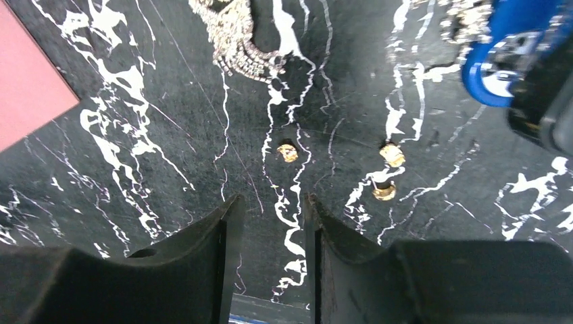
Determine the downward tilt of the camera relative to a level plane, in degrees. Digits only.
50

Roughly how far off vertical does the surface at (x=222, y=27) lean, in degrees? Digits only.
76

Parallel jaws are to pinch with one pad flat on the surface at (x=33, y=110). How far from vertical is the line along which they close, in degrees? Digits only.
88

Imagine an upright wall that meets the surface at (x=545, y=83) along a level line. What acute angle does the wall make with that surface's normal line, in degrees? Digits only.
88

